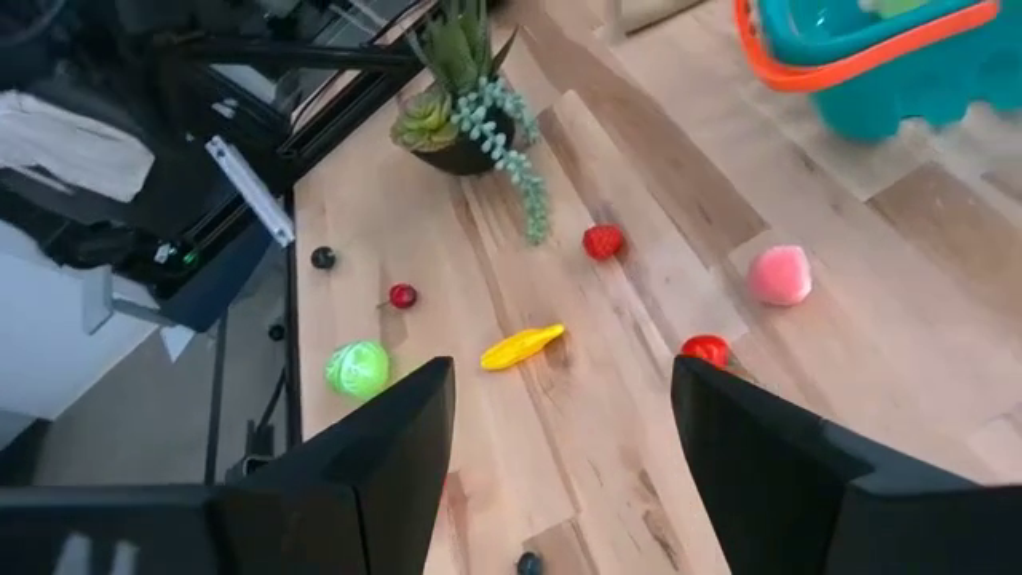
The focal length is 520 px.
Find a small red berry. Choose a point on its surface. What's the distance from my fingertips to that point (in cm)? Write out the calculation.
Where the fingertips would meet: pixel (571, 376), depth ≈ 10.9 cm
Small red berry: pixel (601, 238), depth ≈ 34.6 cm
Ahead = object depth - fingertip depth = 34.6 - 10.9 = 23.7 cm
Right of the fingertips ≈ 4.3 cm
Down from the fingertips ≈ -5.2 cm
Total distance = sqrt(ahead^2 + right^2 + down^2) = sqrt(23.7^2 + 4.3^2 + (-5.2)^2) = 24.6 cm
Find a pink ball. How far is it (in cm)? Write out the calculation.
Position in the image: (778, 269)
Edges: (779, 246), (779, 305)
Size in the image = 305 - 246 = 59 px
Real size ≈ 3.1 cm
Distance = focal length * real size / size in the image = 520 * 3.1 / 59 = 27.3 cm
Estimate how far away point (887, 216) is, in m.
0.271
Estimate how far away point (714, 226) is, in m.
0.323
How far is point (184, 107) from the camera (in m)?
0.582
